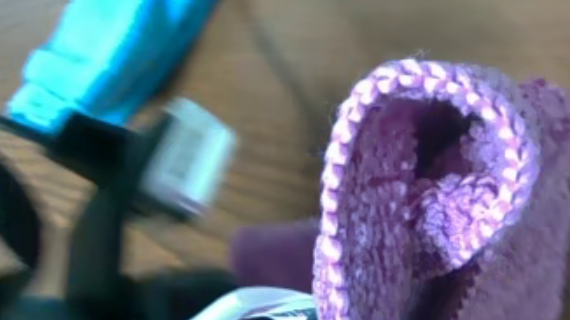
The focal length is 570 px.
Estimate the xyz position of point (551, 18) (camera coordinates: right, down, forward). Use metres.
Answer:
(0.126, -0.067, 0.254)

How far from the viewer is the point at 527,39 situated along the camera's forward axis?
0.845 feet

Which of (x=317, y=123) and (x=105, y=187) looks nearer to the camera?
(x=105, y=187)

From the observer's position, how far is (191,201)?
21.2cm

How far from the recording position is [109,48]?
1.238 feet

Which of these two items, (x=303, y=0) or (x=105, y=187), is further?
(x=303, y=0)

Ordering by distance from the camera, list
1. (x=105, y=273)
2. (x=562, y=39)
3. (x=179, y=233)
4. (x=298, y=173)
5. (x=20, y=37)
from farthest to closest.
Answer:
(x=20, y=37)
(x=179, y=233)
(x=298, y=173)
(x=562, y=39)
(x=105, y=273)

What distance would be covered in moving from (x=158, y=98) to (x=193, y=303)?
25.9 cm

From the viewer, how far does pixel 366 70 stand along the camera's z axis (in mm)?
307

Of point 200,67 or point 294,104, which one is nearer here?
point 294,104

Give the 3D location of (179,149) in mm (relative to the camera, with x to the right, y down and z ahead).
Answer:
(-38, -4, 214)

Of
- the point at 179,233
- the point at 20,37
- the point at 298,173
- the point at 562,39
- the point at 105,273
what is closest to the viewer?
the point at 105,273

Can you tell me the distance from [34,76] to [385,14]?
25.0 centimetres

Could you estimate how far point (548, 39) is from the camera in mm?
251

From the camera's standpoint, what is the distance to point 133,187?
0.201 metres

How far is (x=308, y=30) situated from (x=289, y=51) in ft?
0.057

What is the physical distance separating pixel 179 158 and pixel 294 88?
13.5cm

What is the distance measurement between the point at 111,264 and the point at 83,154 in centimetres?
5.2

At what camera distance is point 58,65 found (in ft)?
1.324

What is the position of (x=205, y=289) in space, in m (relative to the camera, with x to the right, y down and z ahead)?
(-0.023, 0.038, 0.172)

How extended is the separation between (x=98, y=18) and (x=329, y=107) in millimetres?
194

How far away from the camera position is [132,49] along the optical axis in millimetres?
374

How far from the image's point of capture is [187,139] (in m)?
0.217
